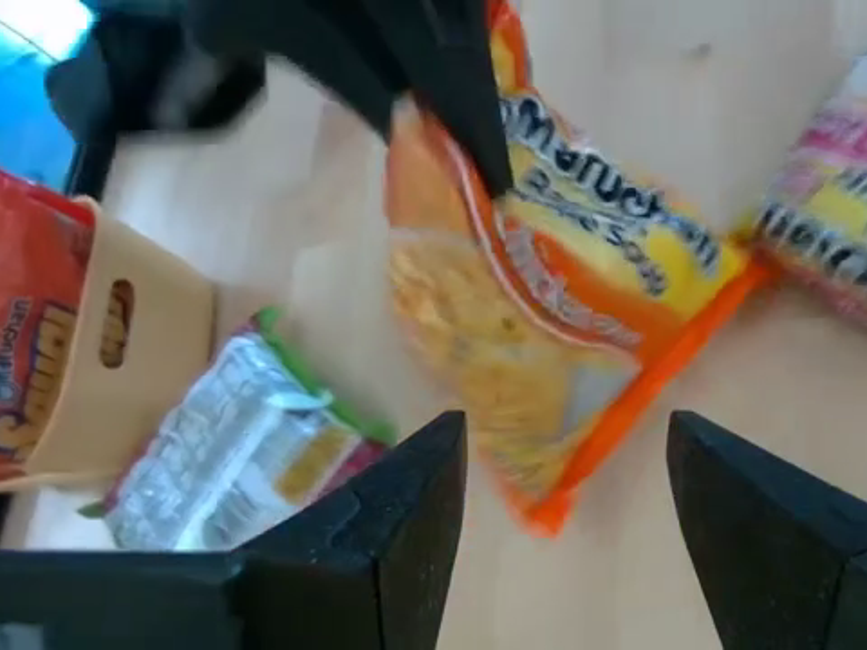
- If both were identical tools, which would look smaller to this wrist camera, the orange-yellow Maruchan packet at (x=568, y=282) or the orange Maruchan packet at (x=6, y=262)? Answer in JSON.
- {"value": "the orange Maruchan packet"}
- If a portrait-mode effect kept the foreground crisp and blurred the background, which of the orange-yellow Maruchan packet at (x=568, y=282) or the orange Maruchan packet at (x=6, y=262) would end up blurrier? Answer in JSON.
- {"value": "the orange Maruchan packet"}
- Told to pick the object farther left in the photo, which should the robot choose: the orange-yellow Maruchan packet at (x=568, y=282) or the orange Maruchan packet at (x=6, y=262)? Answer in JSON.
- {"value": "the orange Maruchan packet"}
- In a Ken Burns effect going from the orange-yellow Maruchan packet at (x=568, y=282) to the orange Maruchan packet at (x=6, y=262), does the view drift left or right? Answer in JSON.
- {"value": "left"}
